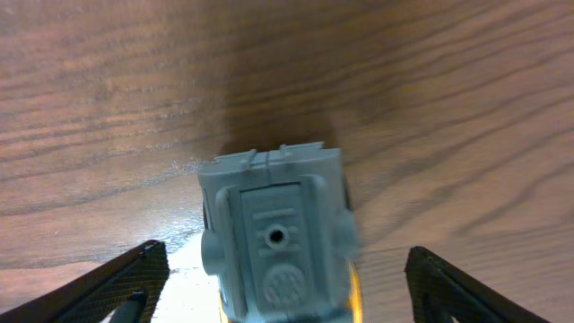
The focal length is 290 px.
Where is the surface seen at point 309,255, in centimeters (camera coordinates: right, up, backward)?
(0.7, -2.7, -8.2)

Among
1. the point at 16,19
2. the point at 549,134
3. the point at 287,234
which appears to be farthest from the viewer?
the point at 549,134

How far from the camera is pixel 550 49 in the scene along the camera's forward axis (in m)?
0.152

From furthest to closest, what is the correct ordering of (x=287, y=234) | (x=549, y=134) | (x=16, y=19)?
(x=549, y=134)
(x=16, y=19)
(x=287, y=234)

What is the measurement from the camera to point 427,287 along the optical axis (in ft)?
0.266

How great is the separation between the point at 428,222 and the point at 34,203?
0.207 m

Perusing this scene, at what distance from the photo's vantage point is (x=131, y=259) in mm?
79

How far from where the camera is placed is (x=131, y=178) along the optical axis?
5.84 inches

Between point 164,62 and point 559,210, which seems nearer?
point 164,62

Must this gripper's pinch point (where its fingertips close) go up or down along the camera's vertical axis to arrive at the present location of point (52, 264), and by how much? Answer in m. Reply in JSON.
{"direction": "down", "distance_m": 0.020}

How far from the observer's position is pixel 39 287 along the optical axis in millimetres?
152

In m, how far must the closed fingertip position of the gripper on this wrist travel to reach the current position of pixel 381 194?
0.082

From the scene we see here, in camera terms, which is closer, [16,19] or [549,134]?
[16,19]

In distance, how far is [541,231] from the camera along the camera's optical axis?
0.537 feet

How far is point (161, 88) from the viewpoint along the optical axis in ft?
0.472

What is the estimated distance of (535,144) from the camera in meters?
0.157

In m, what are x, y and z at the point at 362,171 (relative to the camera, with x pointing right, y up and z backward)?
(0.042, -0.006, -0.154)

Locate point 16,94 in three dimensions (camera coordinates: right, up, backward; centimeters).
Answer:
(-13.1, 3.2, -14.1)

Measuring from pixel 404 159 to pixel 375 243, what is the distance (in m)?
0.048

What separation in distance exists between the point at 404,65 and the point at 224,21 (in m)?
0.093

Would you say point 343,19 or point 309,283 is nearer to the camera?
point 309,283

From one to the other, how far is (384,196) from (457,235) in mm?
49

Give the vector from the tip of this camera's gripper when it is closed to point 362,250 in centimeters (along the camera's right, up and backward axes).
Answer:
(4.3, -1.5, -6.5)

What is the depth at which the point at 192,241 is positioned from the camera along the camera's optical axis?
0.154m

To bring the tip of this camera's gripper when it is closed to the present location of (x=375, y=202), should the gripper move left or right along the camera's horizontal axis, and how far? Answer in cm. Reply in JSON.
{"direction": "right", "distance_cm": 4.9}

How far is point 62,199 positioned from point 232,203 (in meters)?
0.118
